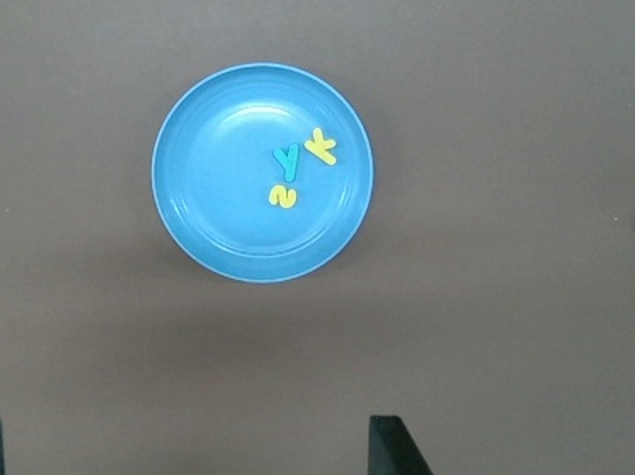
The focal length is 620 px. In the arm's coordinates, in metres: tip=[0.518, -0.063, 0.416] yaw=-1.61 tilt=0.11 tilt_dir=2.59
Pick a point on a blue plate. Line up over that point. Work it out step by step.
Blue plate: pixel (259, 197)
Going straight down, the gripper lands at: (241, 178)
Gap right in the picture ≈ 0.018 m
Gap up in the picture ≈ -0.018 m
Picture right, in the arm's axes = (cos(yaw), sin(yaw)) = (cos(-1.61), sin(-1.61)) = (-0.039, -0.999)
Picture up, in the arm's axes = (-sin(yaw), cos(yaw)) = (0.999, -0.039)
Move = gap right × picture right + gap up × picture up = 0.018 × (-0.039, -0.999) + (-0.018) × (0.999, -0.039) = (-0.019, -0.017) m
New position = tip + move = (0.518, -0.063) + (-0.019, -0.017) = (0.499, -0.080) m
Distance to move = √((-0.019)² + (-0.017)²) = 0.025 m
Lined up before the move (within 0.02 m)? 0.025 ≥ 0.02, so no
